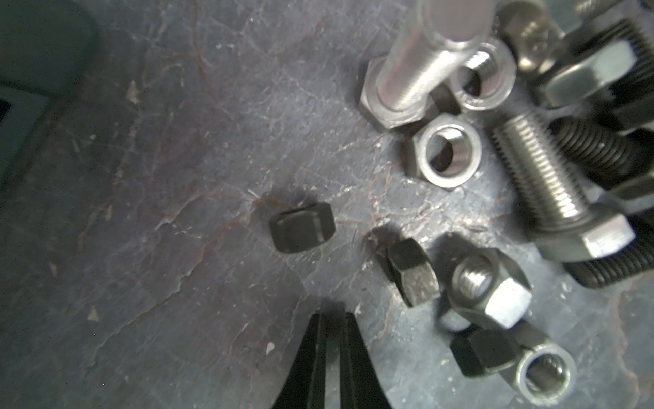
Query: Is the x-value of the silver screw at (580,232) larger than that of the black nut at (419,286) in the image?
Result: Yes
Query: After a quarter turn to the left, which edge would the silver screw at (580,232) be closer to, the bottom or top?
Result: Top
